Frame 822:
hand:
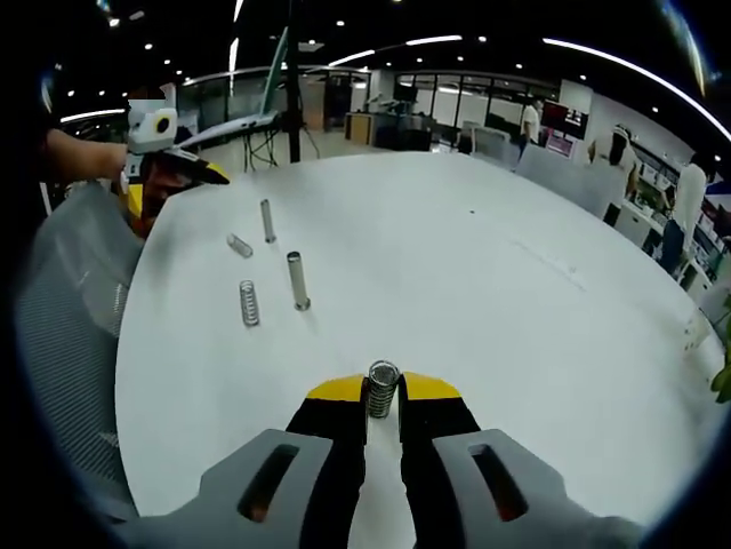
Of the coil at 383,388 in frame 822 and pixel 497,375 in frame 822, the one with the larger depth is pixel 497,375 in frame 822.
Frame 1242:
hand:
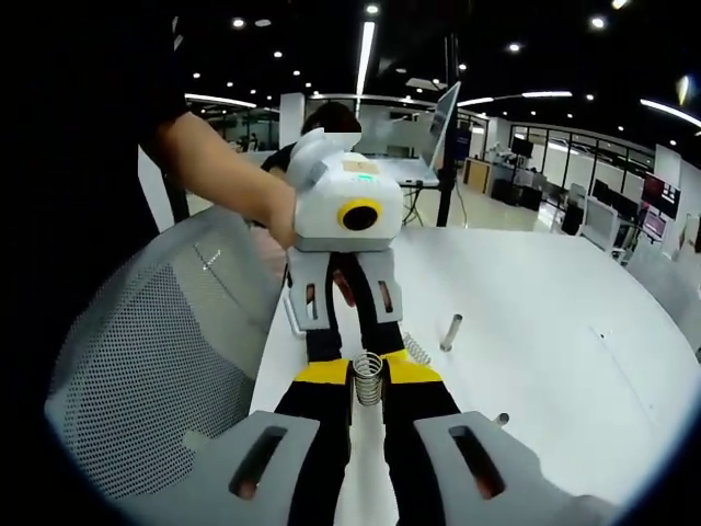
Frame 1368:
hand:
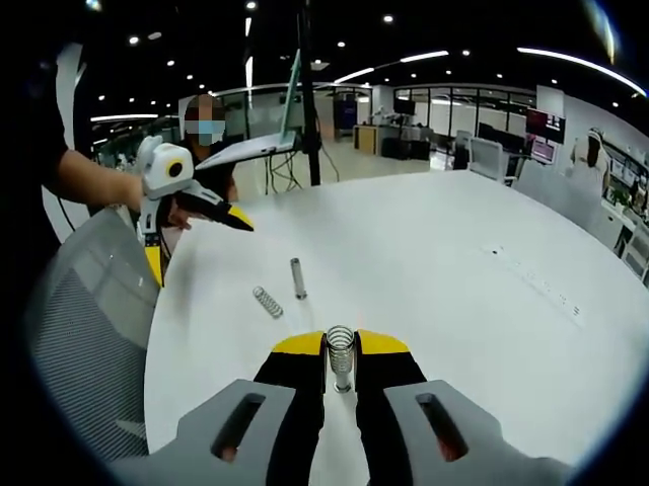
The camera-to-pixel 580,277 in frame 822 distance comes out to 0.297 meters.
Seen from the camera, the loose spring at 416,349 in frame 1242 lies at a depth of 0.270 meters.
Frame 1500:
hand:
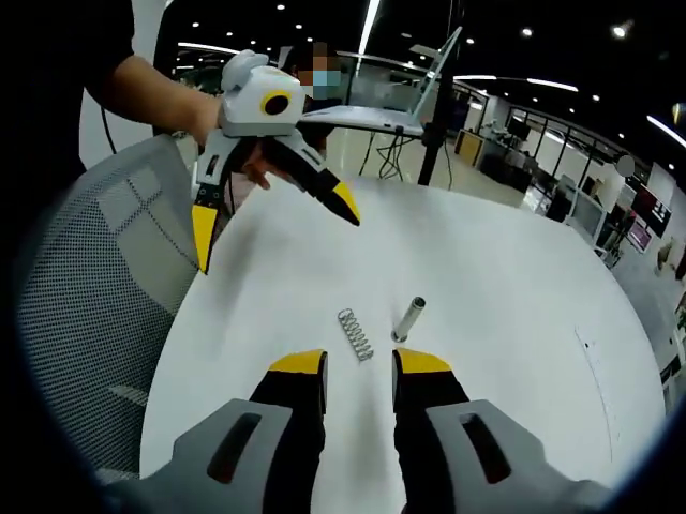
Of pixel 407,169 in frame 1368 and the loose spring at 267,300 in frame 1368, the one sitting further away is pixel 407,169 in frame 1368.
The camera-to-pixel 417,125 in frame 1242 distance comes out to 4.974 meters.
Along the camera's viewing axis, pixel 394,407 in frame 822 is 0.150 meters out.
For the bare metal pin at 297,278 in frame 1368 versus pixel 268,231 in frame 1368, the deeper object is pixel 268,231 in frame 1368.
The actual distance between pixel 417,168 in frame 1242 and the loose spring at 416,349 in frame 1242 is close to 0.497 meters.
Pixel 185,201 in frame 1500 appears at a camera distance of 0.239 meters.
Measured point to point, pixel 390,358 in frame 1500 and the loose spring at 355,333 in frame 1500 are 0.041 meters apart.
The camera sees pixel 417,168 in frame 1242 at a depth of 0.596 meters.
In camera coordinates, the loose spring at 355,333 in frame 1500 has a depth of 0.206 meters.
